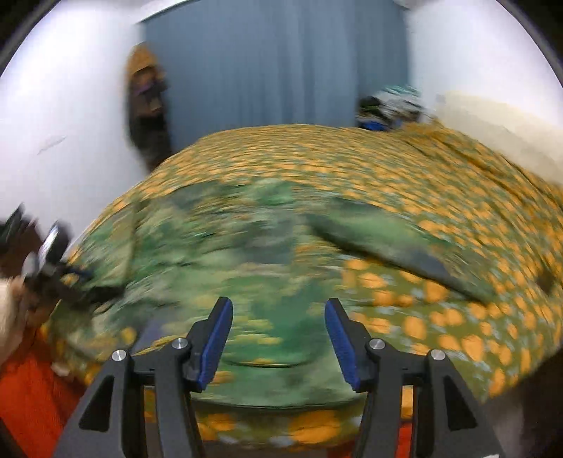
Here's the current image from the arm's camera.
depth to the spot at pixel <335, 375>: 7.1 inches
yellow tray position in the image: Can't see any yellow tray
depth of the jacket @ <218, 254>: 14.5 inches
